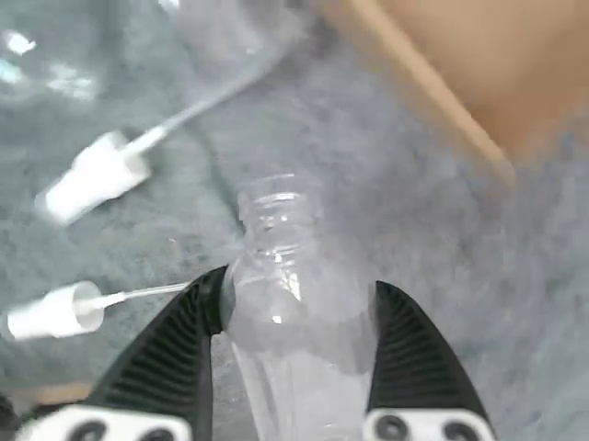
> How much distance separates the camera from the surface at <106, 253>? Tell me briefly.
Relative to the camera, the surface at <106, 253> sits at a depth of 19.5 cm.
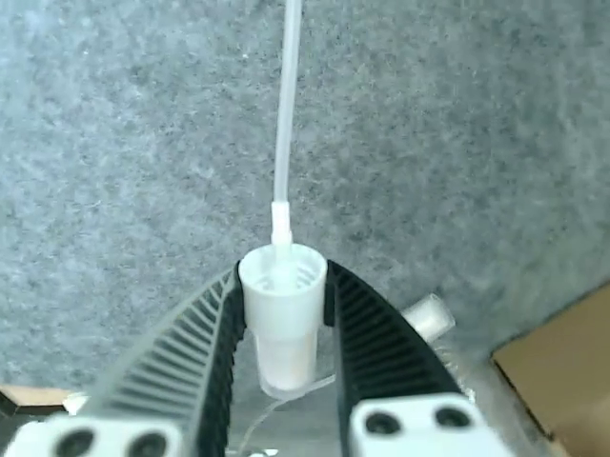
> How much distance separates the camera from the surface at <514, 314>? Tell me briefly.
Relative to the camera, the surface at <514, 314> sits at a depth of 21.5 cm.
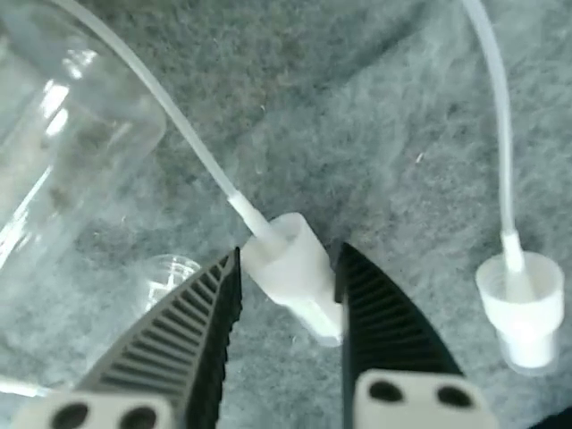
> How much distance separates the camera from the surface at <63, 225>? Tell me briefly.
Relative to the camera, the surface at <63, 225> sits at a depth of 12.9 cm.
